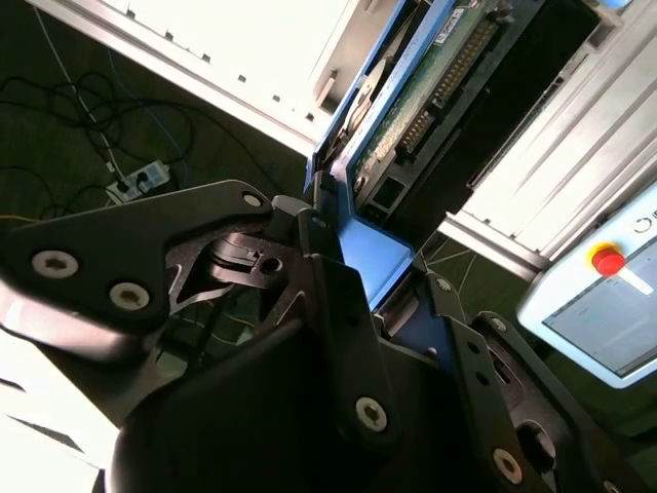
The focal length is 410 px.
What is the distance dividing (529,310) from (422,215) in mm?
441

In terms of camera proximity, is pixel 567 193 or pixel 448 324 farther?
pixel 567 193

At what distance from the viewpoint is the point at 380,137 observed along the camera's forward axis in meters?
0.15

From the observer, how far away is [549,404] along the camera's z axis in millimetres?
99

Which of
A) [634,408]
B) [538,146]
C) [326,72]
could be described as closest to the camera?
[326,72]

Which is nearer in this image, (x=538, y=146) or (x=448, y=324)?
(x=448, y=324)

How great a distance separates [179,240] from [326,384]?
43 millimetres

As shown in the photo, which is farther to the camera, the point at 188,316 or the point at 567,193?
the point at 188,316

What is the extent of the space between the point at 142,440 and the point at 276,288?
6.2 centimetres

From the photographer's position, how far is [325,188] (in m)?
0.15

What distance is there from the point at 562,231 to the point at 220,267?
19.00 inches

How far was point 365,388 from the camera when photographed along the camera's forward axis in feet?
0.23

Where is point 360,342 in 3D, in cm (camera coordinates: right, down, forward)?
(0.7, 1.9, 7.9)

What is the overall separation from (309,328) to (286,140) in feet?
1.26

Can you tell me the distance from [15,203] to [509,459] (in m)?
1.78

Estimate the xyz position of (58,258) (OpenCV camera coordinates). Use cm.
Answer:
(-4.5, 0.2, 6.7)

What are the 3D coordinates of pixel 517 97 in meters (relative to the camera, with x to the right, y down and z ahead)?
(0.051, -0.040, 0.109)

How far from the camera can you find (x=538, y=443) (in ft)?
0.32

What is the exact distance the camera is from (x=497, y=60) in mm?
107

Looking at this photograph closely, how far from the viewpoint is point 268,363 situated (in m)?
0.07

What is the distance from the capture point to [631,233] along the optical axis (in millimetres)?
437

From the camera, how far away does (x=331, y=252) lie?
107 millimetres

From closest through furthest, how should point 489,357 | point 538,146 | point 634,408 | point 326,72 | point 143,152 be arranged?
point 489,357
point 326,72
point 538,146
point 143,152
point 634,408
